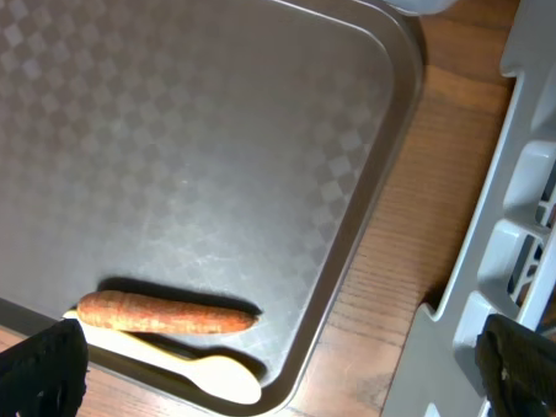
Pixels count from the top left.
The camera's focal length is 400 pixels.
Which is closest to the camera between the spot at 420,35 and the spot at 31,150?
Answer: The spot at 420,35 sits closer.
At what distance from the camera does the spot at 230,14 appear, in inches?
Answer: It's 9.8 inches away.
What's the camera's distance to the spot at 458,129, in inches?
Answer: Approximately 9.8 inches.
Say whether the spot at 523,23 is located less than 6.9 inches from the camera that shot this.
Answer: no
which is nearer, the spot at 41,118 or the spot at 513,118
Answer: The spot at 513,118, it seems.
